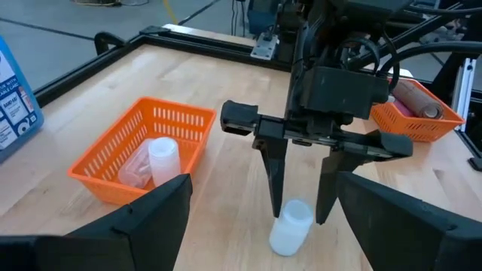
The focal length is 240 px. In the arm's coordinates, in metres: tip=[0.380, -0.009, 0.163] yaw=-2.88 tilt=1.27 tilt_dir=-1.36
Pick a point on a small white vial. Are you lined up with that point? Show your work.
Small white vial: pixel (290, 230)
Spot straight below the gripper: below the picture
Gap right in the picture ≈ 0.050 m
Gap up in the picture ≈ 0.053 m
Picture right, in the arm's axes = (cos(yaw), sin(yaw)) = (cos(-2.88), sin(-2.88)) = (-0.966, -0.259)
Picture up, in the arm's axes = (-sin(yaw), cos(yaw)) = (0.259, -0.966)
Move = gap right × picture right + gap up × picture up = 0.050 × (-0.966, -0.259) + 0.053 × (0.259, -0.966) = (-0.035, -0.064) m
Goal = tip + move = (0.380, -0.009) + (-0.035, -0.064) = (0.345, -0.073) m
Length of the move = √((-0.035)² + (-0.064)²) = 0.073 m
Lined up (within 0.02 m)? 0.073 ≥ 0.02, so no
